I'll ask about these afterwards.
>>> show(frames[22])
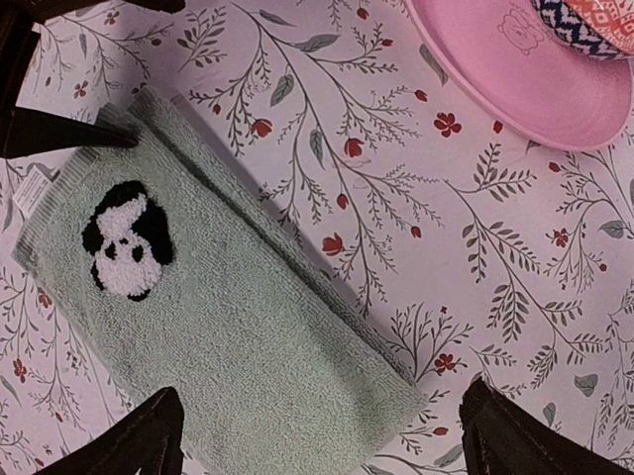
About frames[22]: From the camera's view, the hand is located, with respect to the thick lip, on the left.
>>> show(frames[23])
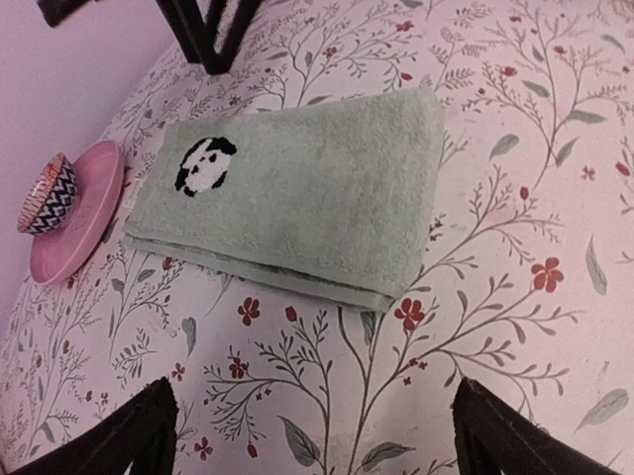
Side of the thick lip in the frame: left.
